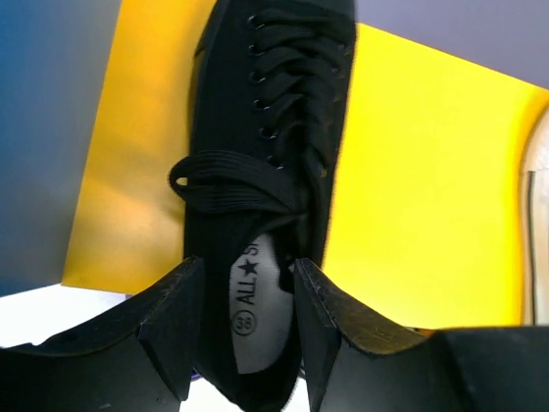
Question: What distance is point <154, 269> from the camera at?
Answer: 8.0 inches

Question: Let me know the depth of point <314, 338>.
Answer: 4.4 inches

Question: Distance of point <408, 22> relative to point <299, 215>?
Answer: 12.5 inches

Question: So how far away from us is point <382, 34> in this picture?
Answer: 11.1 inches

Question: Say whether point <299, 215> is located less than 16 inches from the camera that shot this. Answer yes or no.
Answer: yes

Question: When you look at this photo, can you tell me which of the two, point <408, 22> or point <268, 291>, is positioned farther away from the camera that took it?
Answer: point <408, 22>

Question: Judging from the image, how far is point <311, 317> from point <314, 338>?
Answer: 0.3 inches

